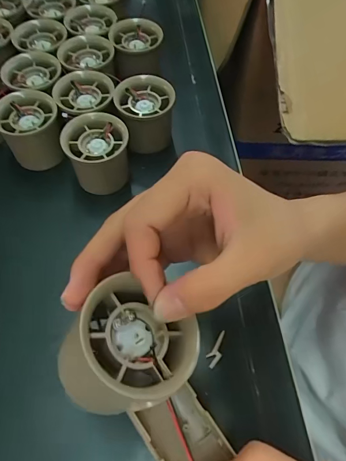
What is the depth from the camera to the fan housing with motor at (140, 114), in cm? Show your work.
Edges: (144, 74), (144, 154)
True size across the view ~ 7.9 cm
Apparent size = 154 - 74 = 80 px
Focal length ~ 350 px
Depth = focal length * true size / apparent size = 350 * 7.9 / 80 = 34.6 cm
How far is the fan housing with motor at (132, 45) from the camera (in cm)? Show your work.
Edges: (134, 18), (134, 75)
True size across the view ~ 6.3 cm
Apparent size = 75 - 18 = 57 px
Depth = focal length * true size / apparent size = 350 * 6.3 / 57 = 38.7 cm
